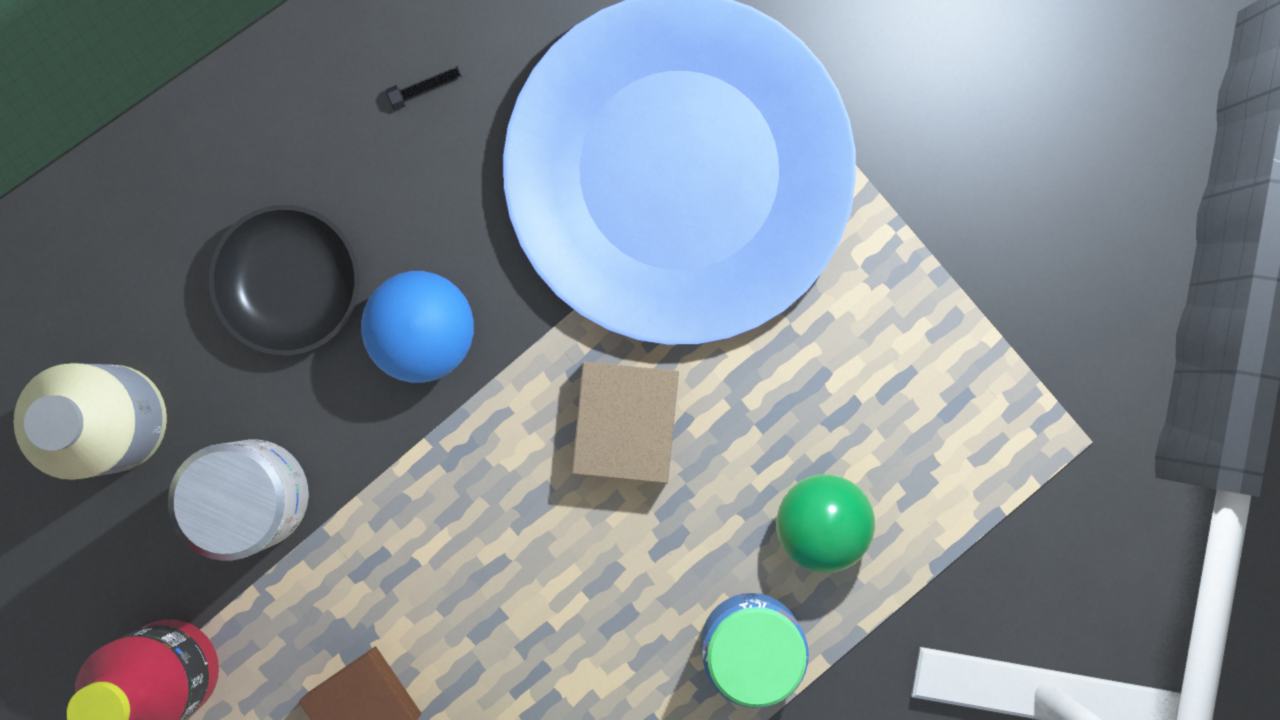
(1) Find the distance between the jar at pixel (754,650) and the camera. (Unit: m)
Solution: 1.61
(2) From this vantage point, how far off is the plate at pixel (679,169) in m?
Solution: 1.71
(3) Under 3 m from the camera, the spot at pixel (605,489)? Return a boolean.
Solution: true
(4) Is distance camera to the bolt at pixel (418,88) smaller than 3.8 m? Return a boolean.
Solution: true
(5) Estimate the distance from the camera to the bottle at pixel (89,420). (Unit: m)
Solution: 1.56
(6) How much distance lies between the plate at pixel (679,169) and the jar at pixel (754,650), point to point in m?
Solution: 0.30
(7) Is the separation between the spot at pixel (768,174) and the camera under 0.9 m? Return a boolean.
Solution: false
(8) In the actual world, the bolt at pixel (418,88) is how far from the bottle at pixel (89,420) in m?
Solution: 0.30
